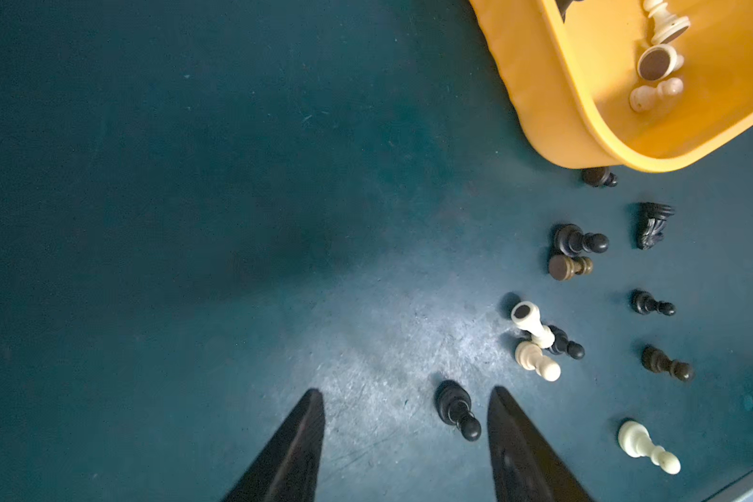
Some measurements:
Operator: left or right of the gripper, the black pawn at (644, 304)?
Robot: right
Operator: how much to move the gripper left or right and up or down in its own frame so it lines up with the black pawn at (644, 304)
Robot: right: 16.6 cm / down: 5.3 cm
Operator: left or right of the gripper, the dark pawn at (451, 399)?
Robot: right
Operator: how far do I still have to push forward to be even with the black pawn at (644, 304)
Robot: 11.3 cm
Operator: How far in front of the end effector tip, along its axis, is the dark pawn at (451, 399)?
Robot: 6.2 cm
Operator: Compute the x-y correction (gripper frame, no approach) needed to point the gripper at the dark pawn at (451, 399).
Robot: right: 2.7 cm / down: 7.6 cm
